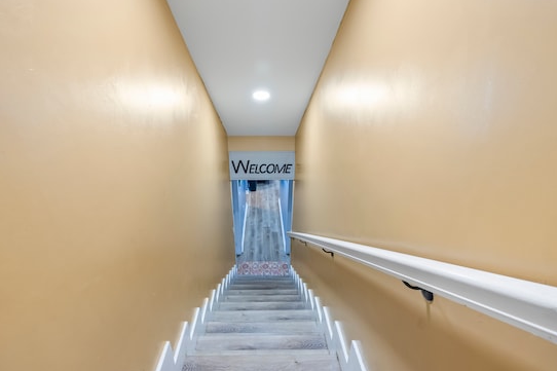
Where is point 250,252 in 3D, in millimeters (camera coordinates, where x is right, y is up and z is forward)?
(-911, -2067, 8337)

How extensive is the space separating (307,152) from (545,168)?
9.39 ft

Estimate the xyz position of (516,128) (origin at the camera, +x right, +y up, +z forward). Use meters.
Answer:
(0.44, 0.11, 0.53)

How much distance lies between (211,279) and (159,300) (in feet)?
4.98

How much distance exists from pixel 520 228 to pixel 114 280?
1099 mm

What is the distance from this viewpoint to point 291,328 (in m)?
2.28

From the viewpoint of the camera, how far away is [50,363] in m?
0.60

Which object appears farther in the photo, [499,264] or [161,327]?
[161,327]

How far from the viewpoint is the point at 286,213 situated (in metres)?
8.74

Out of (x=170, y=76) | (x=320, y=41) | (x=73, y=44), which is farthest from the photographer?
(x=320, y=41)

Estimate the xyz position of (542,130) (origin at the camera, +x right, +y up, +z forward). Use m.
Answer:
(0.44, 0.09, 0.48)

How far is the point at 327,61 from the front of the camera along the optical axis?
2146mm

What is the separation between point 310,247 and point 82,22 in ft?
9.06

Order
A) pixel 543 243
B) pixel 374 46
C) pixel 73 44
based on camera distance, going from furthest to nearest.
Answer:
pixel 374 46, pixel 73 44, pixel 543 243

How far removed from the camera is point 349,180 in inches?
64.1

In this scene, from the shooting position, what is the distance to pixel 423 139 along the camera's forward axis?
0.84 m

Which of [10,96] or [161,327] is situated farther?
[161,327]

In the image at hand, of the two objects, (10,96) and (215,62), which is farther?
(215,62)

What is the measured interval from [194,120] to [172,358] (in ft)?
5.51

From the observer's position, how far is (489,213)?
0.59 metres

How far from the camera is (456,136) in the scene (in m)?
0.69

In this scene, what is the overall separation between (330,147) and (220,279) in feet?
7.54

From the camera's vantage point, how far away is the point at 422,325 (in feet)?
2.77
